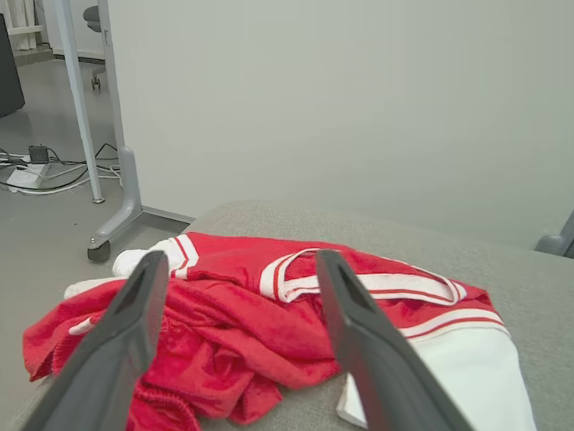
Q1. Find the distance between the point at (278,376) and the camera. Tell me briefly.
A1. From the lens, the point at (278,376) is about 22.2 cm away.

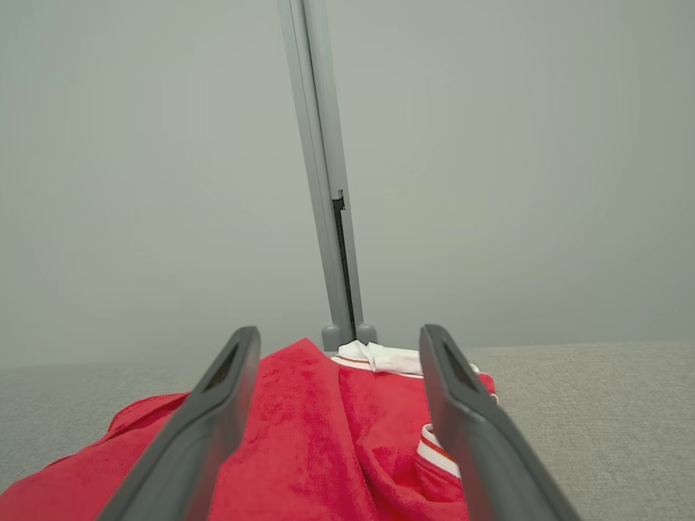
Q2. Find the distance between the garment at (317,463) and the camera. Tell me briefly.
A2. From the lens, the garment at (317,463) is about 25.7 cm away.

